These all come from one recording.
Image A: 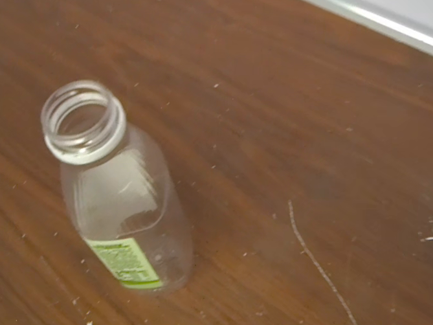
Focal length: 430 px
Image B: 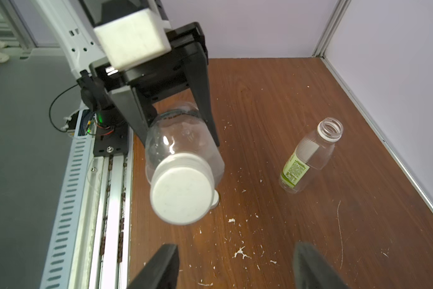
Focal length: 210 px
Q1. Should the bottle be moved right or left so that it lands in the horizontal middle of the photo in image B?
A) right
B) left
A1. B

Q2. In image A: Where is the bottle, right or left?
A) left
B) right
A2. A

